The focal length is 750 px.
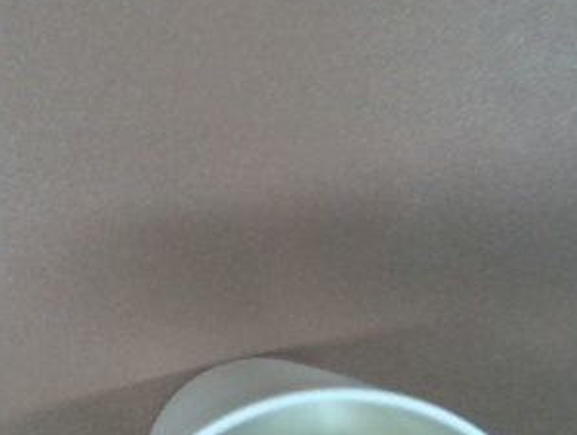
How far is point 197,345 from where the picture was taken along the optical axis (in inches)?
7.43

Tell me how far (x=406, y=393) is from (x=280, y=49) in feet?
0.31

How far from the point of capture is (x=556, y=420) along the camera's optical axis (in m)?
0.21

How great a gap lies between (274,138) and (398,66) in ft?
0.12

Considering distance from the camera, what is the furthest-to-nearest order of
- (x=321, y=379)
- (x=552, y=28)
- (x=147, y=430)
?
(x=552, y=28) > (x=147, y=430) > (x=321, y=379)

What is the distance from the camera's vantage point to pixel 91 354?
7.23 inches

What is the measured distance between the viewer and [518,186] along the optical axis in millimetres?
205

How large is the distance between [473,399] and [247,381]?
7.2cm

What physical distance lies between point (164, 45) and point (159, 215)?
43 mm

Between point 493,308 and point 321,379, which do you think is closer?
point 321,379

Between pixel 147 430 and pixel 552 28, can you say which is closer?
pixel 147 430

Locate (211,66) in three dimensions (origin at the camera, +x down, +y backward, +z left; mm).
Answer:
(-38, -190, 20)

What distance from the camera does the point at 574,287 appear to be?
0.21 meters

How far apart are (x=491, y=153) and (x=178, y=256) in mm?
85

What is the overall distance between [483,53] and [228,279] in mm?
87

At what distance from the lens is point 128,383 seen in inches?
7.29

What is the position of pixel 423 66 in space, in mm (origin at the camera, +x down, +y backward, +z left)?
(-38, -201, -34)

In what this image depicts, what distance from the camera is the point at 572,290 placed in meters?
0.21

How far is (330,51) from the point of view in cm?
19.6

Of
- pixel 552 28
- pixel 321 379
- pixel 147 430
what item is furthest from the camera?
pixel 552 28

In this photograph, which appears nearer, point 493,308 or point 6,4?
point 6,4

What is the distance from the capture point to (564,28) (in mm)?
208

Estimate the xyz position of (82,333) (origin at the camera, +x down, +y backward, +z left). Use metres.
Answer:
(0.029, -0.183, 0.052)
